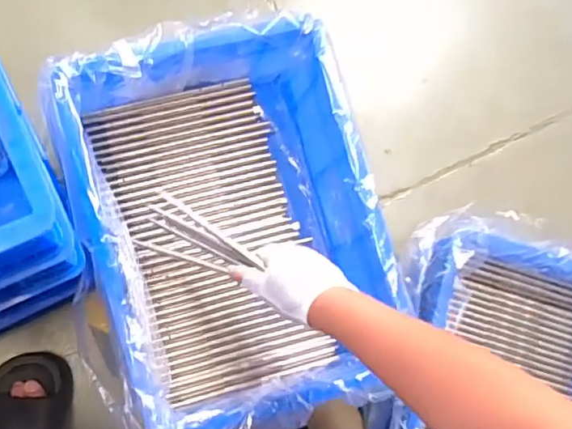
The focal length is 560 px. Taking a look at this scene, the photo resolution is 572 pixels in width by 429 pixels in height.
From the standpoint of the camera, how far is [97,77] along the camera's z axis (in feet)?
1.91

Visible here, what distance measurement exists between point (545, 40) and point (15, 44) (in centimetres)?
81.7

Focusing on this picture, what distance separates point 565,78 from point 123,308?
2.726ft

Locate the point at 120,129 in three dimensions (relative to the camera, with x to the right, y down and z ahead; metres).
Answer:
(-0.201, -0.099, 0.665)

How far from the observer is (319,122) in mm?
680

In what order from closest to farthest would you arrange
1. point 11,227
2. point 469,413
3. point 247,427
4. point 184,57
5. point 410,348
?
point 11,227 < point 469,413 < point 410,348 < point 247,427 < point 184,57

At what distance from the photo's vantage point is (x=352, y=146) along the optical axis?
2.114ft

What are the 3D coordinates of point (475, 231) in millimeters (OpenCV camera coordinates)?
(231, 27, 758)

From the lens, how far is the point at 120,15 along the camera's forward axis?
0.82m

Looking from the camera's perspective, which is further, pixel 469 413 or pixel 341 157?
pixel 341 157

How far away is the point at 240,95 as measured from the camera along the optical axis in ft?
2.38

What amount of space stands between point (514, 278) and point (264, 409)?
0.41m

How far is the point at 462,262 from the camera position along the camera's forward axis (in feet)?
2.42

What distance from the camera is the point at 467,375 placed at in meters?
0.41

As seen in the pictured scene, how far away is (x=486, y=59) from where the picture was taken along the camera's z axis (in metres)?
1.00

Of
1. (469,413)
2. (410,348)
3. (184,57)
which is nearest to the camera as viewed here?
(469,413)

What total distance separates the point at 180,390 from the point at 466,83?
683mm

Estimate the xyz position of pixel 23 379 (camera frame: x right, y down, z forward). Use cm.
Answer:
(-32.9, 20.5, 63.5)

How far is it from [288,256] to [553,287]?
42.0 centimetres

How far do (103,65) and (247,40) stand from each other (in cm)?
15.6

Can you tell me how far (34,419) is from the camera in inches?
23.18

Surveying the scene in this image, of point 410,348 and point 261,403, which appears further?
point 261,403

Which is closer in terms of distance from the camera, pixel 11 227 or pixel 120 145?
pixel 11 227
